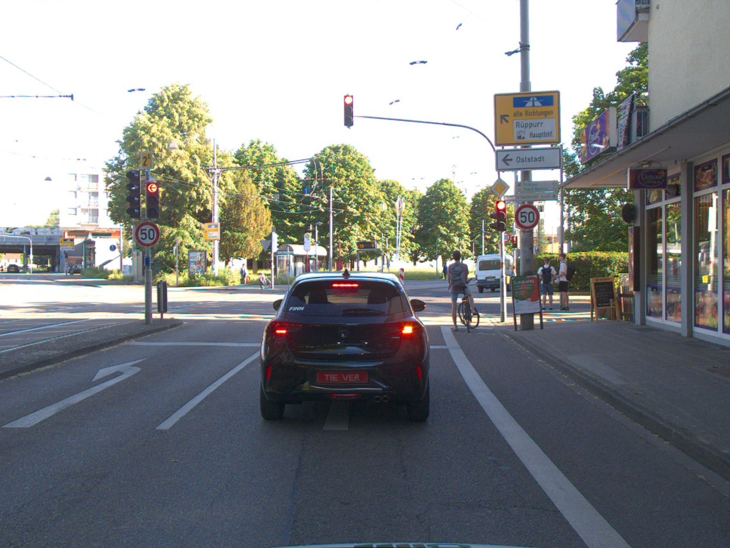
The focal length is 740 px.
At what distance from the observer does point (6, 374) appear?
9688 mm

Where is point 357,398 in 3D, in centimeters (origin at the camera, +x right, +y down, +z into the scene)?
(-7, 110, 684)

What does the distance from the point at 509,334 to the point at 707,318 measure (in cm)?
461

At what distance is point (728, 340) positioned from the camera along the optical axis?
12119 mm

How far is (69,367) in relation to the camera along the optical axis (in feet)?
36.2

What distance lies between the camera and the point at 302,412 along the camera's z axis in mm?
7516

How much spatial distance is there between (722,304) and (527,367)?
3.84m

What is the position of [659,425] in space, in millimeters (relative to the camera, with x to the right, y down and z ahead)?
(2829, 1381, 7038)

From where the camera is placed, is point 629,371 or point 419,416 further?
point 629,371

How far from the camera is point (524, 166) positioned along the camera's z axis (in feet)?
57.3

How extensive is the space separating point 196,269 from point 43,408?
49241 mm

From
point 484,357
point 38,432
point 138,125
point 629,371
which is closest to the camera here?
point 38,432

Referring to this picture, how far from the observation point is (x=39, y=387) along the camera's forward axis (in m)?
9.18

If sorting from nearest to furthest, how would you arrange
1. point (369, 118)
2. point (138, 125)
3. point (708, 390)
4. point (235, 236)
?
point (708, 390) → point (369, 118) → point (138, 125) → point (235, 236)

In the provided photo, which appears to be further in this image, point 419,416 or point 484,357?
point 484,357

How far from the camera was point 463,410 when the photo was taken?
26.3 feet

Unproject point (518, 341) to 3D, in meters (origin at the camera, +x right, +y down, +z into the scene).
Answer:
(3.18, 1.33, 15.23)

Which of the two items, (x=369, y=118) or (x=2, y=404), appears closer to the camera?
(x=2, y=404)

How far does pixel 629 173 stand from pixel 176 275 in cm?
5181

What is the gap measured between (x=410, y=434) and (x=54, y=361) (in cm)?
673

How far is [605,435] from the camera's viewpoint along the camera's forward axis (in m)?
6.86

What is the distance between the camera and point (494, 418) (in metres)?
7.52

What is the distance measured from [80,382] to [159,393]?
1.49 meters
